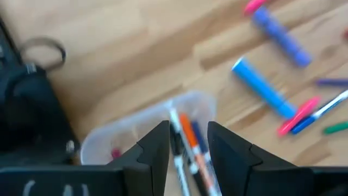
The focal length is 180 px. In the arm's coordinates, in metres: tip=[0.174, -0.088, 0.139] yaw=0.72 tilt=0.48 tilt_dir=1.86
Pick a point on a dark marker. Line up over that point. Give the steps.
Dark marker: at (200, 137)
Going straight down, the gripper lands at: (160, 121)
Error right in the image: about 0.054 m
Error up in the image: about -0.022 m
Image right, in the arm's axes = (cos(yaw), sin(yaw)) = (cos(0.72), sin(0.72)) = (0.752, 0.659)
Image up, in the arm's axes = (-sin(yaw), cos(yaw)) = (-0.659, 0.752)
Move = error right * image right + error up * image up = 0.054 * (0.752, 0.659) + (-0.022) * (-0.659, 0.752) = (0.055, 0.019) m
Goal = tip + move = (0.174, -0.088) + (0.055, 0.019) = (0.229, -0.069) m
Distance to move = sqrt(0.055^2 + 0.019^2) = 0.058 m
Lined up to begin with (within 0.02 m)? 0.058 >= 0.02, so no
